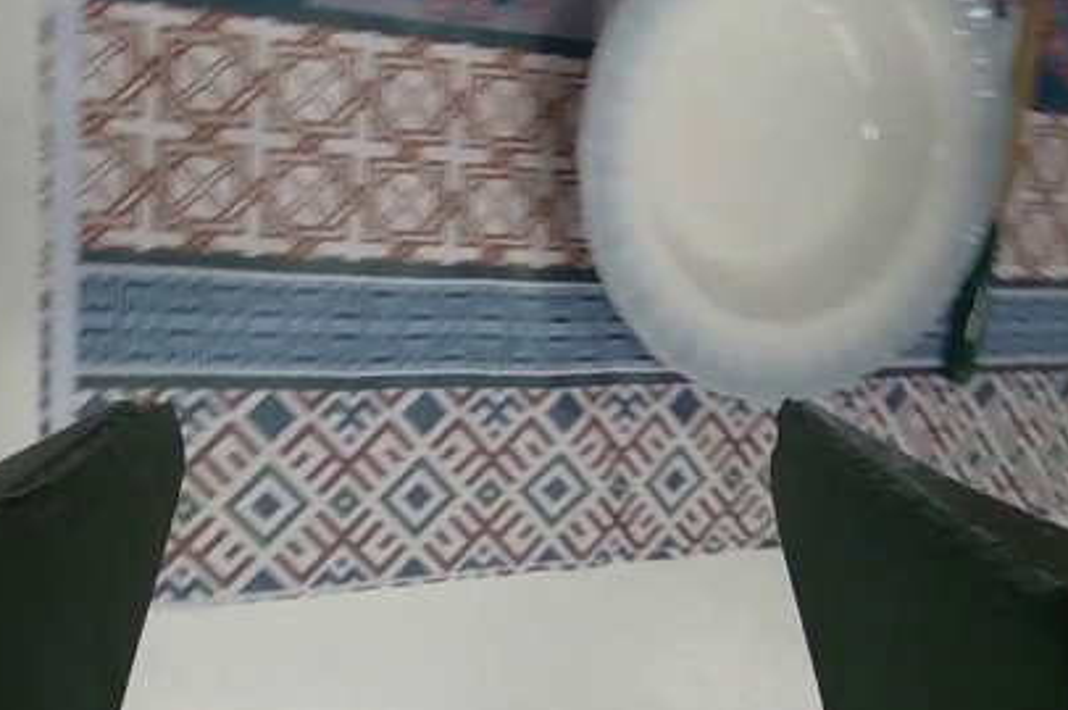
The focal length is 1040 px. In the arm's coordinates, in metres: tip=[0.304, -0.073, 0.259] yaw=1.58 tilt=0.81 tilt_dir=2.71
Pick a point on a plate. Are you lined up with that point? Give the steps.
Plate: at (795, 140)
Where the gripper would land if lowered straight down: (201, 248)
Offset right in the picture ≈ 0.248 m
Offset up in the picture ≈ 0.037 m
Picture right, in the arm's axes = (cos(yaw), sin(yaw)) = (cos(1.58), sin(1.58)) = (-0.009, 1.000)
Picture up, in the arm's axes = (-sin(yaw), cos(yaw)) = (-1.000, -0.009)
Move = offset right × picture right + offset up × picture up = 0.248 × (-0.009, 1.000) + 0.037 × (-1.000, -0.009) = (-0.039, 0.248) m
Target = tip + move = (0.304, -0.073) + (-0.039, 0.248) = (0.265, 0.175) m
Length of the move = √((-0.039)² + 0.248²) = 0.251 m
Lined up (within 0.02 m)? 0.251 ≥ 0.02, so no
